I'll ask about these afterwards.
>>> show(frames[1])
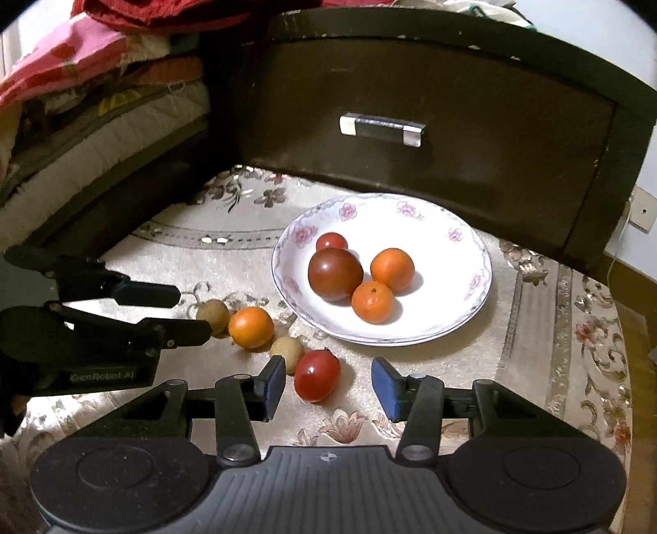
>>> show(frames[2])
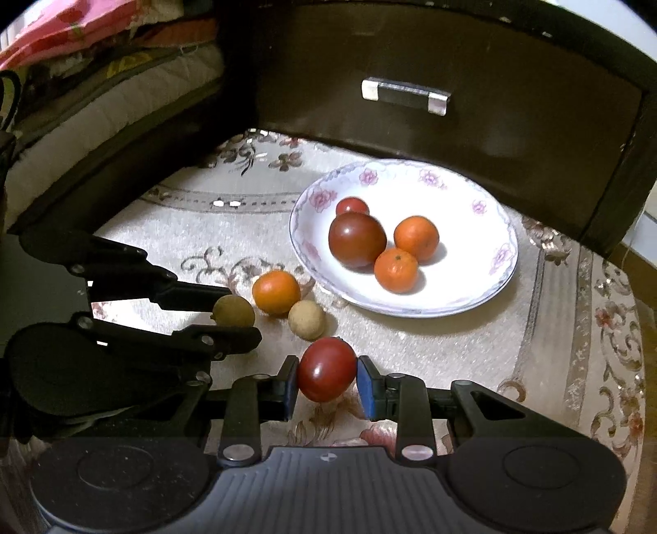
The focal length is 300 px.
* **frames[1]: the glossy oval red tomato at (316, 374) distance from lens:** 7 inches
